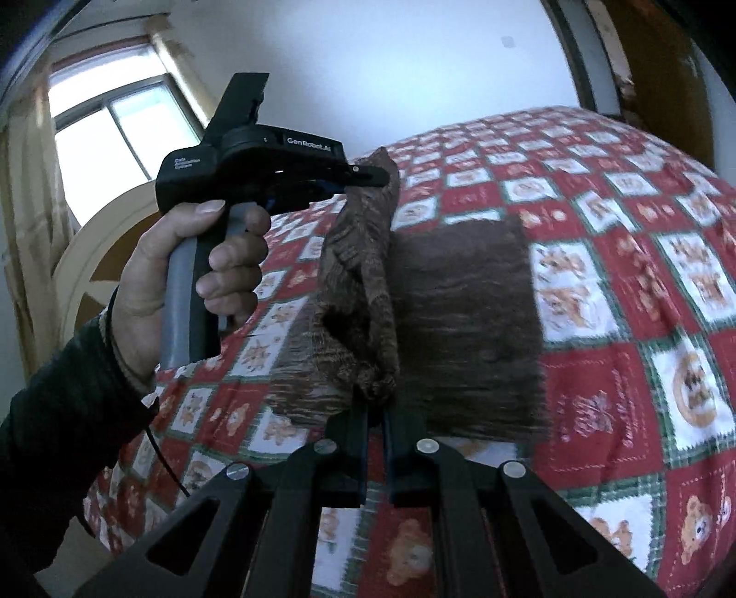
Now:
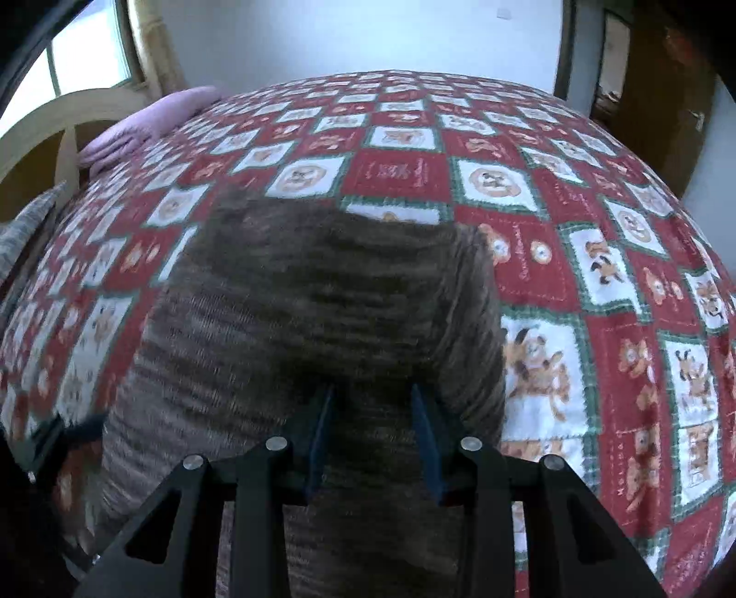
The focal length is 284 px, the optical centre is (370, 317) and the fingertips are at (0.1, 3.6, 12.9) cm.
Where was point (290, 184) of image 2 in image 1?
[409, 217]
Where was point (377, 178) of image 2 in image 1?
[459, 203]
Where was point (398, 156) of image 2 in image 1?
[468, 189]
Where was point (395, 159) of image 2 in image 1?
[466, 191]
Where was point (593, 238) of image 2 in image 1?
[591, 198]
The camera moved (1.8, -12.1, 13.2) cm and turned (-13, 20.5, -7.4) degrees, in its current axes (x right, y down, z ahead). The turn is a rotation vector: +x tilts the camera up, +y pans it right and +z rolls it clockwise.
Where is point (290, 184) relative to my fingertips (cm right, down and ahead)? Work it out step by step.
Match in image 1: (409, 217)
Lens distortion: too large to triangulate
Estimated depth ≈ 25.1 cm
Right of the camera ≈ -7.8 cm
Down from the camera ≈ -13.2 cm
From the fingertips = (right, down, depth) − fingertips = (-7.8, -13.2, 25.1) − (0.1, 3.6, 12.9) = (-7.9, -16.8, 12.2) cm
Between the fingers? no
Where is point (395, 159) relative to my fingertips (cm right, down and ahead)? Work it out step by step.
Match in image 1: (466, 191)
Lens distortion: noticeable, but triangulation still works here
Without the rotation = (466, 191) rotated by (13, -20.5, 7.4) degrees = (387, 124)
Shift in y = 124 − 159 = -35 px
Pixels from centre = 124 − 317 = -193 px
Depth = (focal length × move down − pixels from centre × move ahead) / shift = (284 × (-12.1) − (-193) × 13.2) / (-35) = (-3436.4 − (-2547.6)) / (-35) = -888.8 / (-35) = 25.4 cm
Right of the camera ≈ 2.5 cm
Down from the camera ≈ -16.0 cm
From the fingertips = (right, down, depth) − fingertips = (2.5, -16.0, 25.4) − (0.1, 3.6, 12.9) = (2.4, -19.6, 12.5) cm
Between the fingers? no
